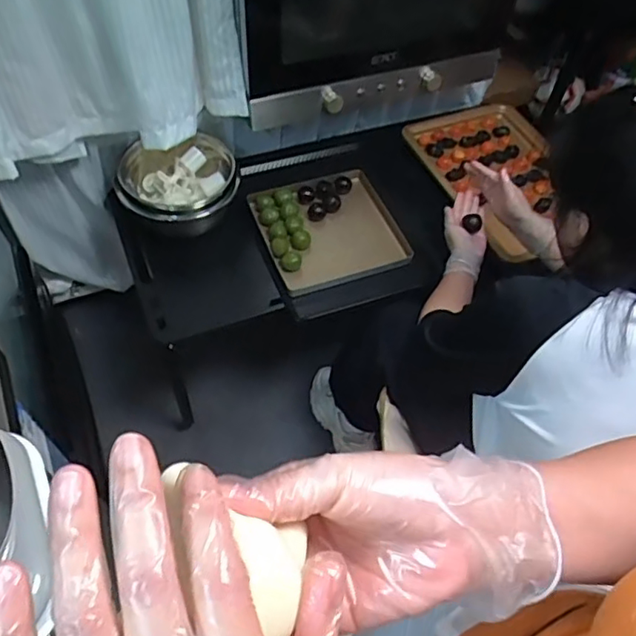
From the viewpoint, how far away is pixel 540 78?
87.83 inches

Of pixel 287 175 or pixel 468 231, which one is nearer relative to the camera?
pixel 468 231

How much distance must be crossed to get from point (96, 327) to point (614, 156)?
1.399 m

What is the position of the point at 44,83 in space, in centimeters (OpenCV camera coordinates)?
(-51.5, -44.2, 109.6)

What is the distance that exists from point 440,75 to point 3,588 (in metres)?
1.418

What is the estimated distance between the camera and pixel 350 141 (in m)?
1.589

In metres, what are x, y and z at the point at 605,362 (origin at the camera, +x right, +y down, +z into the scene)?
(0.364, 0.057, 0.735)

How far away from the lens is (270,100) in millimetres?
1270

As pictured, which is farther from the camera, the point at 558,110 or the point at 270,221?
the point at 558,110

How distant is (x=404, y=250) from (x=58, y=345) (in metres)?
0.835

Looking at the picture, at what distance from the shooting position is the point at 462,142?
5.212ft

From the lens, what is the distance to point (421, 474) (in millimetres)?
241

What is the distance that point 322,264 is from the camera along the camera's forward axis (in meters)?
1.276

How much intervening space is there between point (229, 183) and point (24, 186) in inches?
17.83

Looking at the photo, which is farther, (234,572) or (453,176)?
(453,176)

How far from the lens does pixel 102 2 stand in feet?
3.384

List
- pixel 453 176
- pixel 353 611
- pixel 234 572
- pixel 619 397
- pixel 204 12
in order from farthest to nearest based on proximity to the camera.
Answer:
1. pixel 453 176
2. pixel 204 12
3. pixel 619 397
4. pixel 353 611
5. pixel 234 572

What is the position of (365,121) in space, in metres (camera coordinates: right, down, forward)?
(0.126, -0.526, 1.555)

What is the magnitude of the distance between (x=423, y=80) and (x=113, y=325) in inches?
41.69

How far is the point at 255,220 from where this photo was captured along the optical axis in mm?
1354

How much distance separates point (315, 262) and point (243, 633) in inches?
44.06

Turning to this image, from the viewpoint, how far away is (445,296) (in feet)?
3.724

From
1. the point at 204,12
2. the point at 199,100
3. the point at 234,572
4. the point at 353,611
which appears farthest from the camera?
the point at 199,100
